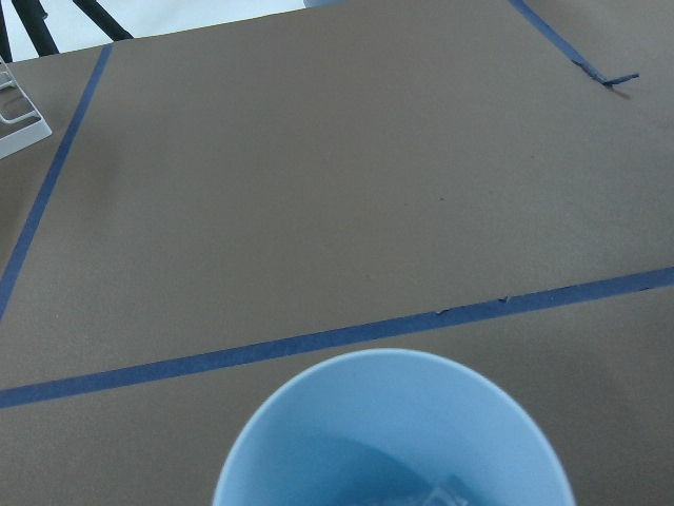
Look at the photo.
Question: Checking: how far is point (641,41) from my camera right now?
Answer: ~38.3 cm

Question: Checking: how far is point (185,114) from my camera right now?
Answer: ~38.7 cm

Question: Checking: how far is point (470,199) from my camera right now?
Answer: ~28.6 cm

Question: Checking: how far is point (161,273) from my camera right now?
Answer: ~27.5 cm

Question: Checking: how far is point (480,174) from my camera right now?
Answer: ~30.0 cm

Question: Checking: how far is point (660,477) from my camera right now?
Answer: ~17.8 cm

